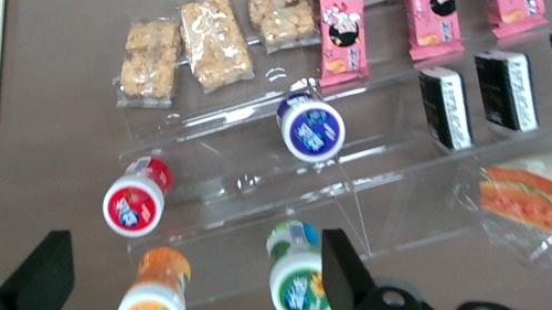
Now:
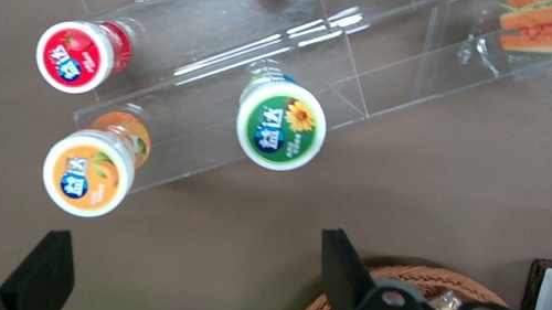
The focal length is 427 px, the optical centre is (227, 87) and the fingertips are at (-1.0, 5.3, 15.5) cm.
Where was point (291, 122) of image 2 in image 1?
[314, 289]
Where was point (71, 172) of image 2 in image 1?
out of view
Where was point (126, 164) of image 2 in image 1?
out of view
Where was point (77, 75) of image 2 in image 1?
[136, 223]
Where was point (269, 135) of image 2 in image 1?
[297, 298]
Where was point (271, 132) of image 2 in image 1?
[297, 297]
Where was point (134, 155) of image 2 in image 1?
[183, 295]
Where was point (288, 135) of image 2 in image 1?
[311, 299]
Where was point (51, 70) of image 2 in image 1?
[114, 218]
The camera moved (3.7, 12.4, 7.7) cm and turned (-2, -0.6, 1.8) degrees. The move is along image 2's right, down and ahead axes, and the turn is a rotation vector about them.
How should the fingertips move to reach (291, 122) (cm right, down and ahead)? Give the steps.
Same point in image 1: (314, 289)
Lens distortion: small
Corrected for the turn = (314, 289) rotated by (2, 0.6, -1.8) degrees = (323, 269)
Parallax in y = 269 - 122 = 147 px
Pixels from centre = 269 - 87 = 182 px
Depth = (focal length * move down - pixels from centre * move ahead) / parallax = (427 * 12.4 - 182 * 7.7) / 147 = (5294.8 - 1401.4) / 147 = 3893.4 / 147 = 26.5 cm
Right of the camera = (x - centre x) * depth / focal length = (291 - 227) * 26.5 / 427 = 4.0 cm
Down from the camera = (y - centre y) * depth / focal length = (122 - 87) * 26.5 / 427 = 2.2 cm
Offset = (right, down, depth) - fingertips = (4.0, 2.2, 26.5) - (-1.0, 5.3, 15.5) = (5.0, -3.1, 11.0) cm
Between the fingers? no
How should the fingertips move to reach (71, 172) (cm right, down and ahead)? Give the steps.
Same point in image 1: out of view, so can't triangulate
Depth ~ 27.1 cm
Right of the camera = (x - centre x) * depth / focal length = (71 - 227) * 27.1 / 427 = -9.9 cm
Down from the camera = (y - centre y) * depth / focal length = (172 - 87) * 27.1 / 427 = 5.4 cm
Offset = (right, down, depth) - fingertips = (-9.9, 5.4, 27.1) - (-1.0, 5.3, 15.5) = (-8.9, 0.1, 11.6) cm
Between the fingers? no
